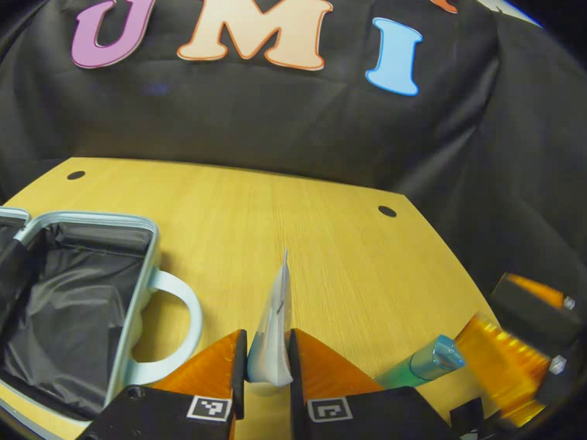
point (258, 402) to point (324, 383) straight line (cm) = 17
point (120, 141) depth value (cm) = 53
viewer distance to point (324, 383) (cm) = 8
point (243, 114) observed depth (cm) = 56
